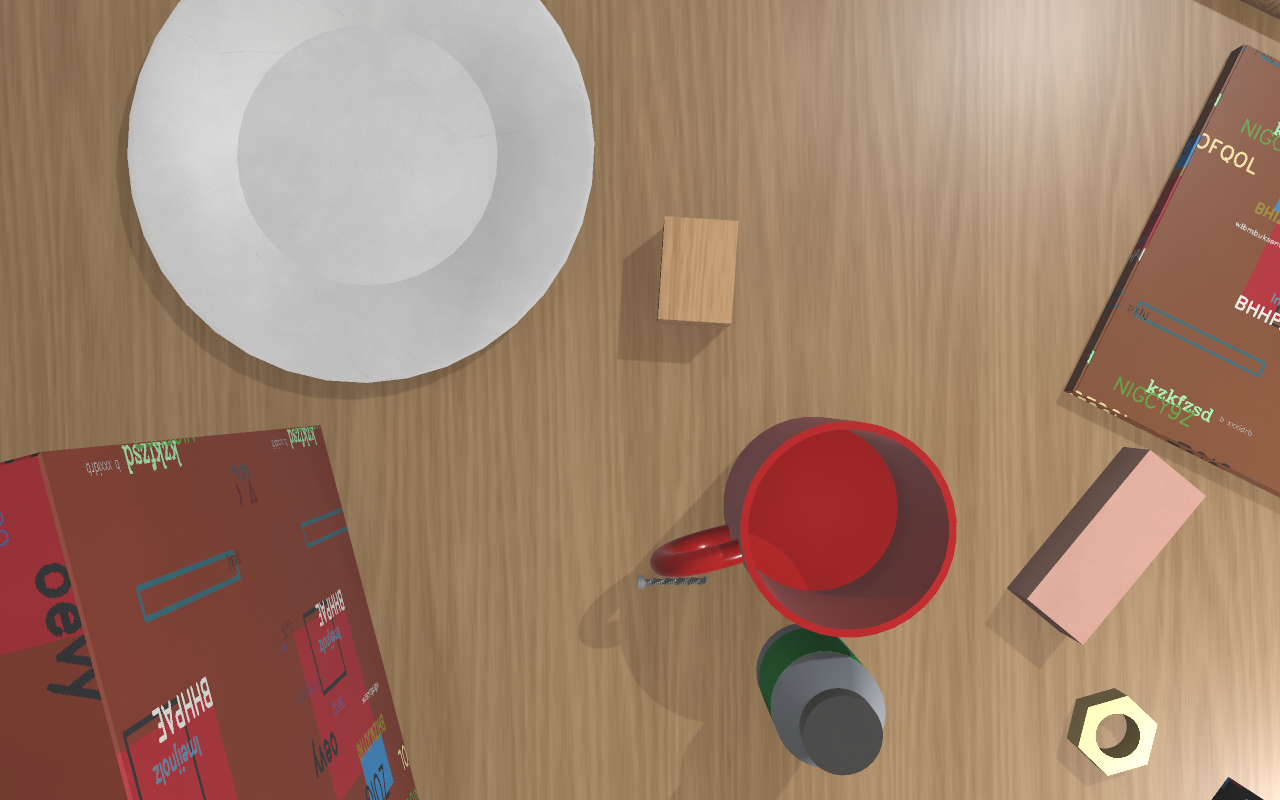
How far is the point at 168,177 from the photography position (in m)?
0.61

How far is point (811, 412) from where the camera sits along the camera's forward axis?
0.62 m

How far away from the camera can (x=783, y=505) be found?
62.0cm

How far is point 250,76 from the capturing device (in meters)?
0.62

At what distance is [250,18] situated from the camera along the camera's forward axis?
612mm

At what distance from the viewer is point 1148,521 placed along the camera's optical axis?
23.29 inches

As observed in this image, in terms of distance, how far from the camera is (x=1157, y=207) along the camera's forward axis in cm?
61.9

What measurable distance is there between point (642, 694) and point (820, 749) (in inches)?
5.33

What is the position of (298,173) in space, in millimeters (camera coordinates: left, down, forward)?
(157, -104, 620)

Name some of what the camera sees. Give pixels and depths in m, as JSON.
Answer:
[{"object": "block", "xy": [1106, 542], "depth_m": 0.592}]

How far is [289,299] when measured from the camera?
61.4 cm

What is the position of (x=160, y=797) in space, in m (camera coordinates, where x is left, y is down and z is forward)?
(0.124, 0.103, 0.349)

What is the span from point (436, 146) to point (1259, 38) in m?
0.38

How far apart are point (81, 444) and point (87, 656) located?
1.049 feet

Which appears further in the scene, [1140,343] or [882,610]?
[1140,343]

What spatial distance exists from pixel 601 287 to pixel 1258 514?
0.32 m

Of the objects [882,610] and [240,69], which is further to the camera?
[240,69]
